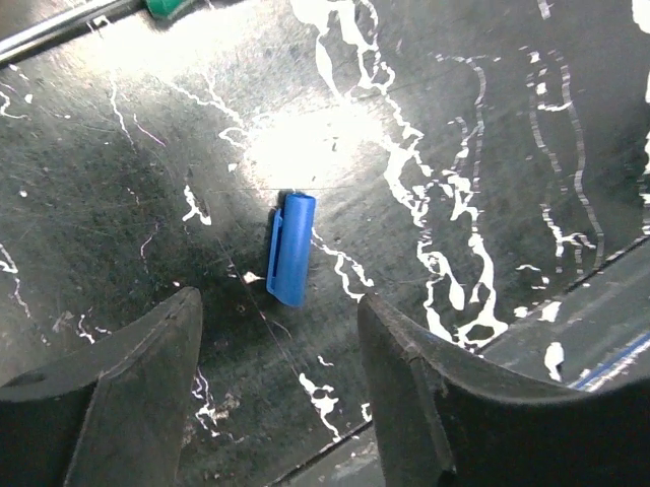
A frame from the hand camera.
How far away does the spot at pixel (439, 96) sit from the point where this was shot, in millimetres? The depth is 178 mm.
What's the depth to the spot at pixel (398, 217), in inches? I'd say 7.3 in.
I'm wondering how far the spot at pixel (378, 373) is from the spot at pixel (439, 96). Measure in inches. My estimate is 4.5 in.
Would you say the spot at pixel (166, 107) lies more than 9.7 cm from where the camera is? yes
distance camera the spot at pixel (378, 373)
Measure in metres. About 0.116 m.
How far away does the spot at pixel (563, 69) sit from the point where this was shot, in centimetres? About 19.6 cm from the camera.
